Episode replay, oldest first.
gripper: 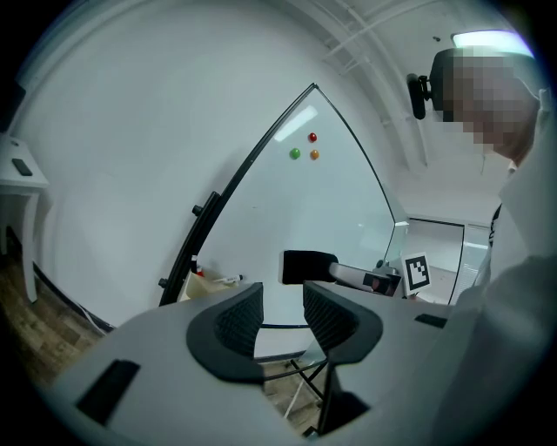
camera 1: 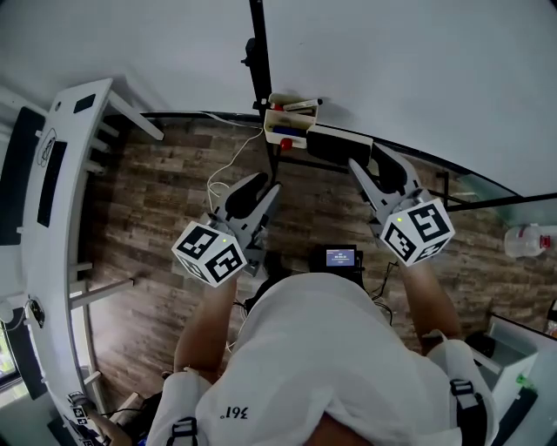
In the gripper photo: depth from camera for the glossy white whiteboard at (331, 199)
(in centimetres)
46.4 cm
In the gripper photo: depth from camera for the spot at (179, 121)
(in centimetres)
21.6 cm
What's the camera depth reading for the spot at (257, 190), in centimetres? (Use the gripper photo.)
32.6 cm
